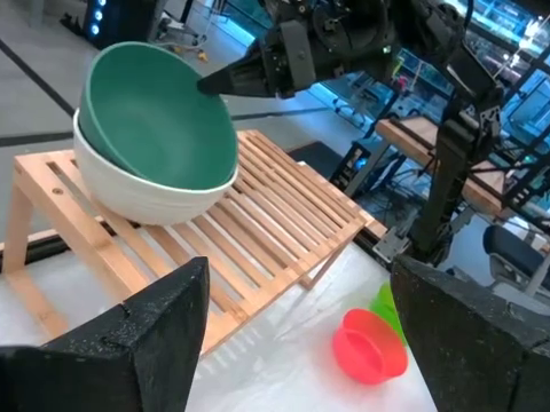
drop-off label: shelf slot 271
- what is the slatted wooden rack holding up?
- a white bowl is sitting on the rack, with a green bowl tilted inside it.
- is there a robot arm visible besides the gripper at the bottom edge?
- yes, there's a black robot arm reaching in from the upper right.
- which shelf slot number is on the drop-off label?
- the label says shelf slot 271.
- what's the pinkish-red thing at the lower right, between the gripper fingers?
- a small bowl or cup
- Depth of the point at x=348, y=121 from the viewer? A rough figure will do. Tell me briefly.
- 16 feet from the camera.
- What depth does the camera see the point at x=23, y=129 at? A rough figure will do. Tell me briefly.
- Maybe 6 feet.
